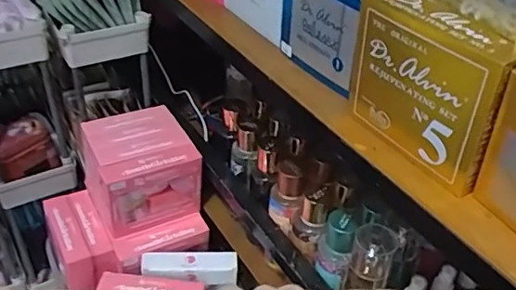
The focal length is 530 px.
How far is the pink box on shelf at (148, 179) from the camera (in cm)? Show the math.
Edges: (85, 183), (201, 157)
Physical size ≈ 19.3 cm
Size in pixels = √((201 - 85)² + (183 - 157)²) = 119 px
Distance = focal length · physical size / size in pixels = 530 · 19.3 / 119 = 86.0 cm
